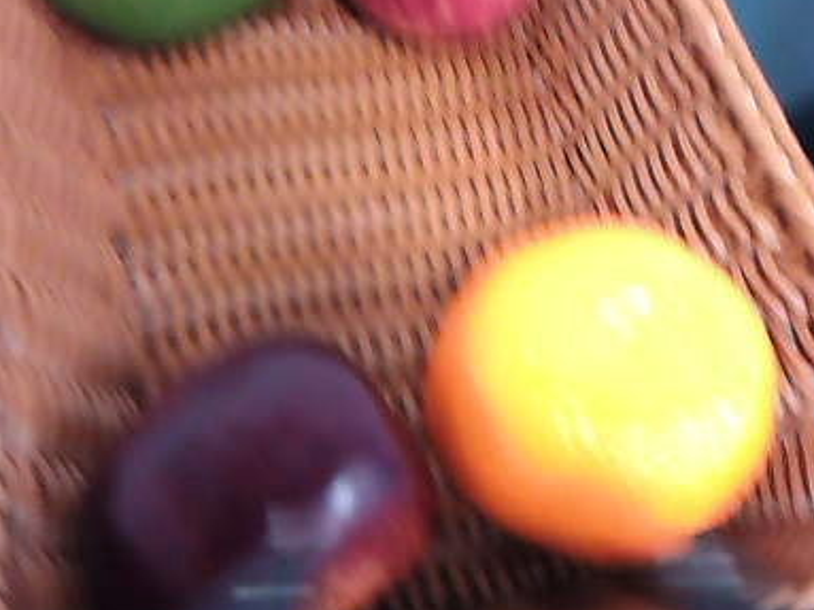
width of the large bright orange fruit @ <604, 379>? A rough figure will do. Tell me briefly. Looks like 7 centimetres.
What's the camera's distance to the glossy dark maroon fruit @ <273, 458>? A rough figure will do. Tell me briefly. 17 centimetres, roughly.
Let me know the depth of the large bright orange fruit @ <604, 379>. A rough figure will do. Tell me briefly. About 19 centimetres.
